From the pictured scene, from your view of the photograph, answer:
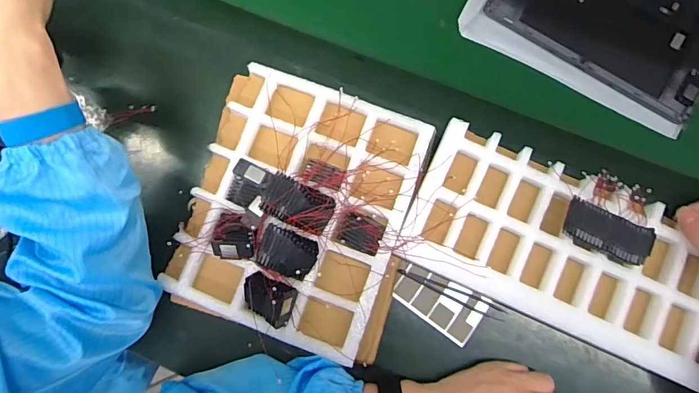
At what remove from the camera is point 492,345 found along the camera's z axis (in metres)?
0.431

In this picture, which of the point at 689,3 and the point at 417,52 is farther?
the point at 417,52

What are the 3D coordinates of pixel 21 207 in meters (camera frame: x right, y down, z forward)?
(-0.251, 0.008, 0.330)

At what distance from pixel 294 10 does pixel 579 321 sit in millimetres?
537

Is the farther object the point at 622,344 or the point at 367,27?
the point at 367,27

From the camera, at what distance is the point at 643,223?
41.6cm

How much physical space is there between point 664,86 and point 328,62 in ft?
1.226

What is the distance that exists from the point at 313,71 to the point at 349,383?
12.64 inches

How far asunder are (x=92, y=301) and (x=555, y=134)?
478 millimetres

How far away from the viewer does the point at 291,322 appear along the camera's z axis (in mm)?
411

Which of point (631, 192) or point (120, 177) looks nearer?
point (120, 177)

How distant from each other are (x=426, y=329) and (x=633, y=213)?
23.0cm

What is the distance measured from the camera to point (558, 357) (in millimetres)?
436

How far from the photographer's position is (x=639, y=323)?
42.6cm

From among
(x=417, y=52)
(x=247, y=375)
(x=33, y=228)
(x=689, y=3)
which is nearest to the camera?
(x=33, y=228)

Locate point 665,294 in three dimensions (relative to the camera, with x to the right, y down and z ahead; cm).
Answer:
(30.2, 9.4, 41.2)

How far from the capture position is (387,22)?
2.123ft

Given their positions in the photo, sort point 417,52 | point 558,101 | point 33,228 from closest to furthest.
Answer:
point 33,228
point 558,101
point 417,52

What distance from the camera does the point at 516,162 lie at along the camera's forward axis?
439mm

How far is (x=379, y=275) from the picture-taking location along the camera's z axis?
16.32 inches

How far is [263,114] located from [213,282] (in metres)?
0.182

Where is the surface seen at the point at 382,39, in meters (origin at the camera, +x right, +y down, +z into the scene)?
(0.051, -0.242, 0.662)

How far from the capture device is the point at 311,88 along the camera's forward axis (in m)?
0.456
